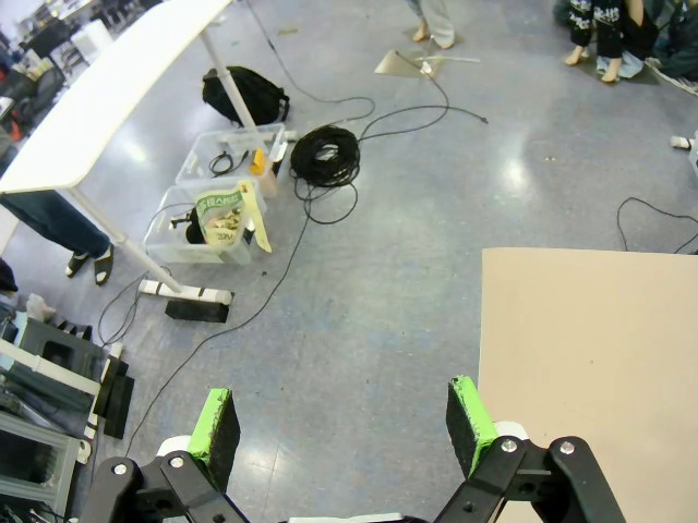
which is nearer, pixel x=400, y=248 or the black bag at pixel x=245, y=96 Pixel x=400, y=248.
Compute the depth of pixel x=664, y=312 in camera coordinates. Measure in centimetres. A rough figure will do. ~37 centimeters.
From the camera's point of view, how much farther is pixel x=383, y=264 than pixel x=636, y=299? Measure in centimetres. A rough figure will do. ~125 centimeters.
